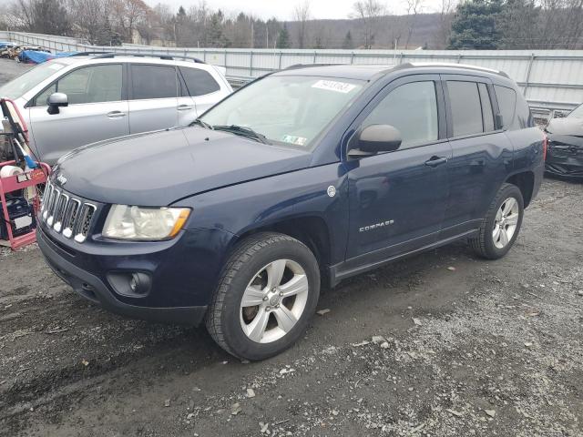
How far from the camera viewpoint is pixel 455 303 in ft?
12.6

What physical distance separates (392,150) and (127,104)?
4444 mm

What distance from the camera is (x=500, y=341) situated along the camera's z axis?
10.9 feet

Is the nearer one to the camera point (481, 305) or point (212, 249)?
point (212, 249)

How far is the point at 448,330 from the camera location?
3.43m

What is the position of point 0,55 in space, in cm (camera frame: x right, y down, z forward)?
(-2608, -1457, 4100)

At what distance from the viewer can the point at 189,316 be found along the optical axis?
8.54ft

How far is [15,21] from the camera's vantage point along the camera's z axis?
77.5m

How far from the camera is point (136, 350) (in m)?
2.99

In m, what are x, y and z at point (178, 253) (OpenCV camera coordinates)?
(-0.61, 0.19, 2.44)

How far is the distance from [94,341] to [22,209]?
7.75 ft

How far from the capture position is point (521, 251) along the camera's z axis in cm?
509

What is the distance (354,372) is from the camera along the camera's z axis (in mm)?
2883

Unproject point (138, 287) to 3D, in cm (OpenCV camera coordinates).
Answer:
(-83, 37, 246)

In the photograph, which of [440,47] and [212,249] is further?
[440,47]

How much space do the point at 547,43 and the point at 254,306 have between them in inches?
1532

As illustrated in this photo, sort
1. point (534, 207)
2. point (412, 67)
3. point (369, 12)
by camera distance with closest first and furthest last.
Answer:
point (412, 67) → point (534, 207) → point (369, 12)

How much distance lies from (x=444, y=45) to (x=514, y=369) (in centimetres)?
4687

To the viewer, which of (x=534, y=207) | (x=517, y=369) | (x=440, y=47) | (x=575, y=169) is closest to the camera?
(x=517, y=369)

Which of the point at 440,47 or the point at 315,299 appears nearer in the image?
the point at 315,299

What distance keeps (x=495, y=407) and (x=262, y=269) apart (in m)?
1.57

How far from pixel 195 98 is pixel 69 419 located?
5.39m

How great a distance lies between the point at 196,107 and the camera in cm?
692
